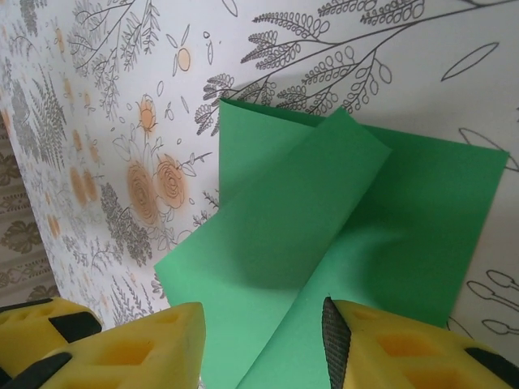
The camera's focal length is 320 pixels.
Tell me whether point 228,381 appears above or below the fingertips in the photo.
below
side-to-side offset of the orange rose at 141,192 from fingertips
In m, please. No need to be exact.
left by 0.08 metres
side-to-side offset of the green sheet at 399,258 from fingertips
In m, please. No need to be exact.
right by 0.04 metres
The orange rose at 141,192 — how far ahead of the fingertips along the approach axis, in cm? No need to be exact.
11 centimetres
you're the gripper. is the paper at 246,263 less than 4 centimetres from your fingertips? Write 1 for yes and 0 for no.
1
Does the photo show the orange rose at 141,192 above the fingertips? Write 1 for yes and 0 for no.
1
